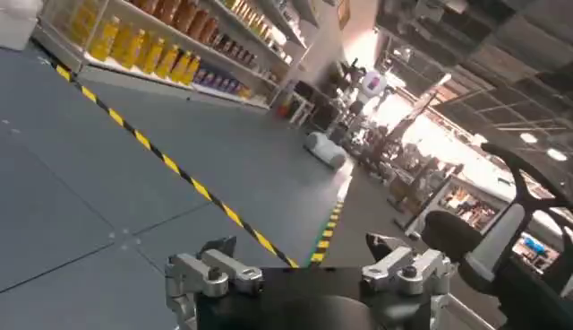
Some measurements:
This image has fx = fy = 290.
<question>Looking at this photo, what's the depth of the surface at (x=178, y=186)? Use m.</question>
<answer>1.098</answer>
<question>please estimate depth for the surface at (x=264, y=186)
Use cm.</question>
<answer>163.9</answer>
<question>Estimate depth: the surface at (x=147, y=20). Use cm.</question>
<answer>161.8</answer>
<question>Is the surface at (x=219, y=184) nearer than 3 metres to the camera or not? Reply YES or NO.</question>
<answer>YES.</answer>
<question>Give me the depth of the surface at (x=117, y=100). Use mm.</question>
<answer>1422</answer>
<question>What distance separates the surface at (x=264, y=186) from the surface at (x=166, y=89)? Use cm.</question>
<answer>98.8</answer>
